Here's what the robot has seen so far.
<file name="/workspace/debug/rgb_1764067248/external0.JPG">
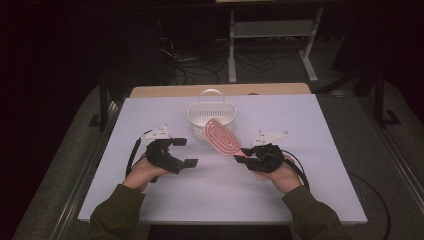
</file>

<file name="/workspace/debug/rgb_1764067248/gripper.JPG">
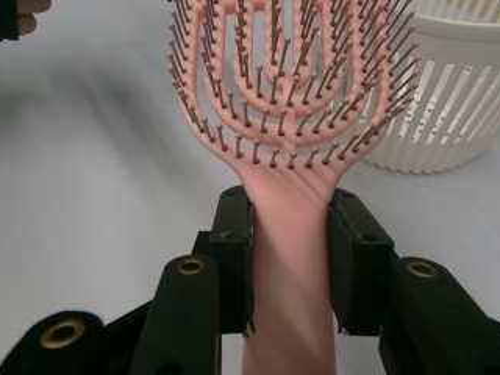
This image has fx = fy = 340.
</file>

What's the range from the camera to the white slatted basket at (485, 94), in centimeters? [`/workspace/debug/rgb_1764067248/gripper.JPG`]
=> 16.7 cm
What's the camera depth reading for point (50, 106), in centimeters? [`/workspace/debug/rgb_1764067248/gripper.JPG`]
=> 28.1 cm
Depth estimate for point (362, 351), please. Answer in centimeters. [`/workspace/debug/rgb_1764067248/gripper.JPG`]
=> 15.5 cm
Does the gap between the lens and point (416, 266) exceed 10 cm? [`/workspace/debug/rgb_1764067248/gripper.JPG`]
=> no
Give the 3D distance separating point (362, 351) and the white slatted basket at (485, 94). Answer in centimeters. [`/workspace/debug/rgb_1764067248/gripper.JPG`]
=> 13.8 cm
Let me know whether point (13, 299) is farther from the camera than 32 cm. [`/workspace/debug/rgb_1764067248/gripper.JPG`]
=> no
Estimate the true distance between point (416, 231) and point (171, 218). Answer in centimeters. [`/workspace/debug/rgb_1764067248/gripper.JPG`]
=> 14.4 cm
